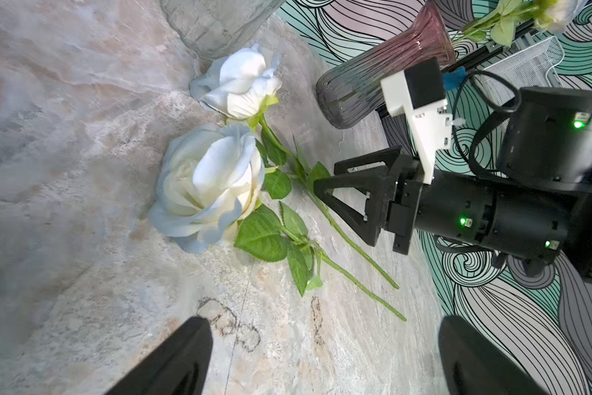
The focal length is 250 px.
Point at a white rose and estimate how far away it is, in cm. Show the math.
Location: (210, 181)
Edge pixels: (161, 171), (256, 199)
Size in pixels = √((256 - 161)² + (199 - 171)²) = 99 px
Physical size ≈ 6.5 cm
Distance from the camera = focal length · physical size / size in pixels = 250 · 6.5 / 99 = 16.4 cm
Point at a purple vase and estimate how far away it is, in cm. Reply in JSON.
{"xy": [347, 87], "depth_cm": 43.5}
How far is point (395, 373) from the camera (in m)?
0.353
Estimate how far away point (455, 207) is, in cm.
21.9
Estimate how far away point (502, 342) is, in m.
0.641
